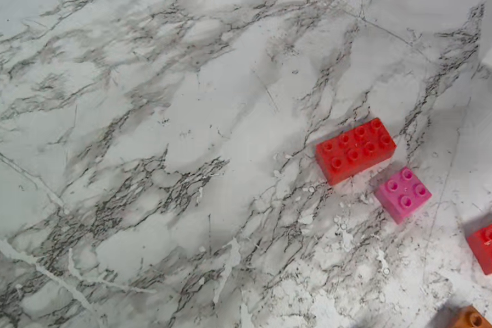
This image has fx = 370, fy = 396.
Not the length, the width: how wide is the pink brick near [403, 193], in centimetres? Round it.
4 centimetres.
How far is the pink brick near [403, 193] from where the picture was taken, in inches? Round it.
11 inches.
